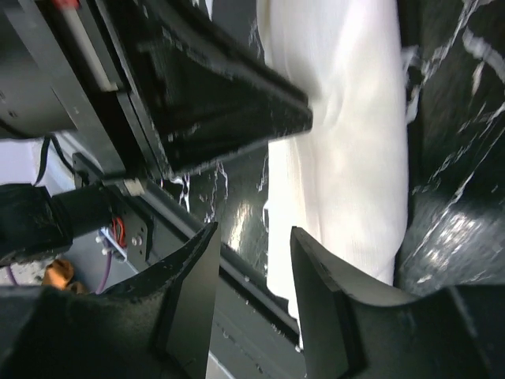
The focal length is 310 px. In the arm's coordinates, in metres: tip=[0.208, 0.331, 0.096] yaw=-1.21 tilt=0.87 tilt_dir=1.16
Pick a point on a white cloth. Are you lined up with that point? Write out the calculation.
White cloth: at (339, 181)
Where the gripper would land if lowered vertically: (327, 195)
Offset right in the picture ≈ 0.010 m
Offset up in the picture ≈ 0.012 m
Picture right, in the arm's axes = (cos(yaw), sin(yaw)) = (cos(-1.21), sin(-1.21)) = (0.353, -0.936)
Picture up, in the arm's axes = (-sin(yaw), cos(yaw)) = (0.936, 0.353)
Move = offset right · picture right + offset up · picture up = 0.010 · (0.353, -0.936) + 0.012 · (0.936, 0.353) = (0.015, -0.005) m
Goal = tip + move = (0.208, 0.331) + (0.015, -0.005) = (0.223, 0.326) m
Length of the move = √(0.015² + (-0.005)²) = 0.016 m
Lined up (within 0.02 m)? 0.016 < 0.02, so yes
